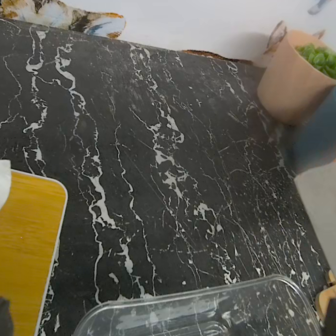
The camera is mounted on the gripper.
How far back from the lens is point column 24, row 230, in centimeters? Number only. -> 21.7
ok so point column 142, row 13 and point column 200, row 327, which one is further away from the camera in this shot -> point column 142, row 13
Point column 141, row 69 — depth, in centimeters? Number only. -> 53.0
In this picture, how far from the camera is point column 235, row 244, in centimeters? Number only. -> 40.4
